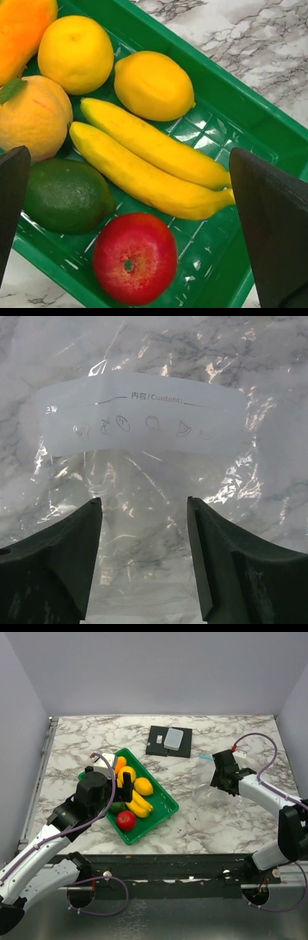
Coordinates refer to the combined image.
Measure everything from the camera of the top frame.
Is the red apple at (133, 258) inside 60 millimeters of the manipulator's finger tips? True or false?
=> False
